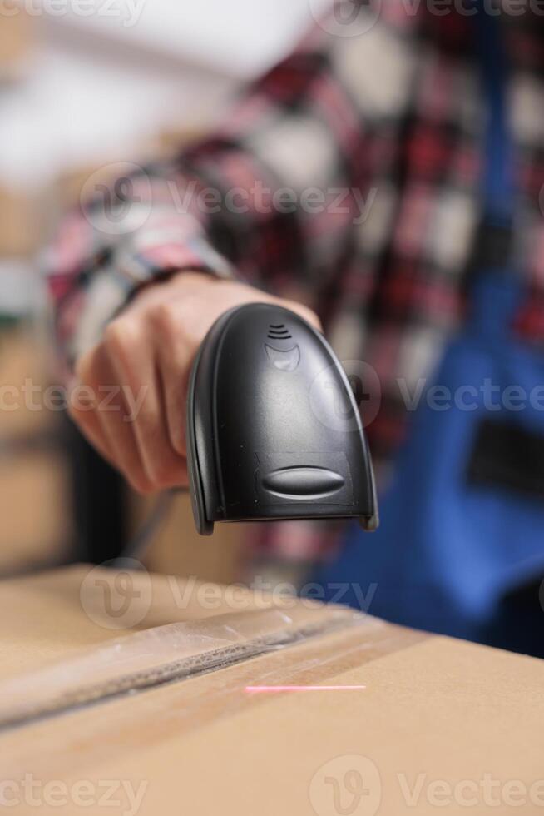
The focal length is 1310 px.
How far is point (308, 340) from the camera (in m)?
0.493
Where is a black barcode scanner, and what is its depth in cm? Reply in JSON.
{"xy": [274, 425], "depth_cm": 47.0}
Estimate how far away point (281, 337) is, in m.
0.489
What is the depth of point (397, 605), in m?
0.656
